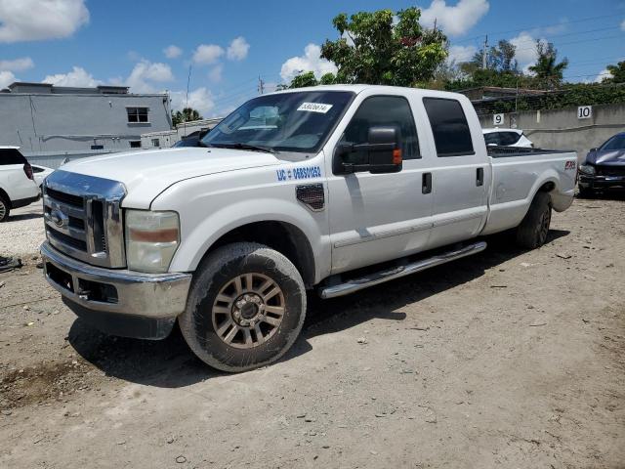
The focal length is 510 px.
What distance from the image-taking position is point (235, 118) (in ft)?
15.7

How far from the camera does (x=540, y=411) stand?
9.96 ft

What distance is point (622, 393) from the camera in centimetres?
326

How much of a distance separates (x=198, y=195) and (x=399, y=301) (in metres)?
2.58

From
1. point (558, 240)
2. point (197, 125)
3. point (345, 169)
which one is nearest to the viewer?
point (345, 169)

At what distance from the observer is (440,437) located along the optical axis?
110 inches

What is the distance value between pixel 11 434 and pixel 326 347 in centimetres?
210

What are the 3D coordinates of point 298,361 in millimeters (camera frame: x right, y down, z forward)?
(-102, 912, 3693)

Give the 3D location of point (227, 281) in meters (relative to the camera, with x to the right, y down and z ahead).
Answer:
(-0.55, 0.30, 3.27)

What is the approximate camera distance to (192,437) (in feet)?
9.14

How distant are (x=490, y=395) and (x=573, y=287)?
2.69 metres

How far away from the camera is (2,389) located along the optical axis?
3.36 meters

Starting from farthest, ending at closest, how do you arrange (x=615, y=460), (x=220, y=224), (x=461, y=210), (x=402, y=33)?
(x=402, y=33) → (x=461, y=210) → (x=220, y=224) → (x=615, y=460)

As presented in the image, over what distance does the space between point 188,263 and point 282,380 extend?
101 cm

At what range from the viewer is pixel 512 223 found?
6.10 metres

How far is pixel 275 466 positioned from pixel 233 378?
95 centimetres

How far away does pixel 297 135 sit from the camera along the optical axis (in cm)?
402

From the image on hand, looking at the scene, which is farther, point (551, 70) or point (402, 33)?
point (551, 70)

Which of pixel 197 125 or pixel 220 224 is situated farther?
pixel 197 125

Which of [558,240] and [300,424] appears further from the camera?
[558,240]

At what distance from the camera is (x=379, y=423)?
114 inches

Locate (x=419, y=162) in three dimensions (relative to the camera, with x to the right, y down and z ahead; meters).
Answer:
(0.93, -0.63, 4.47)

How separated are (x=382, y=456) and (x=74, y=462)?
156 cm
